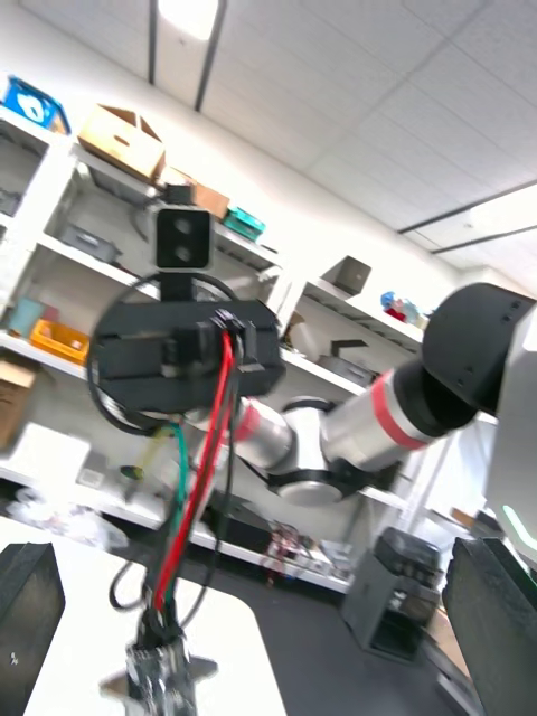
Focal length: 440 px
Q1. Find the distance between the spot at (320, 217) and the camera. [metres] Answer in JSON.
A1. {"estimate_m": 3.176}

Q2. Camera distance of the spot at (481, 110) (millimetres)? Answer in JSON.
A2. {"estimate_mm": 2075}

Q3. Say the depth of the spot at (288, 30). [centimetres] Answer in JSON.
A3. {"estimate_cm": 204.8}

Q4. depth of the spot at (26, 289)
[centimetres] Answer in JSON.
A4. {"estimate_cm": 250.2}

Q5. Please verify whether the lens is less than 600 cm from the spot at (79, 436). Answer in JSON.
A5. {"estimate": true}

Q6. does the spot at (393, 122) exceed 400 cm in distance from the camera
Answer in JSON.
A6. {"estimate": false}

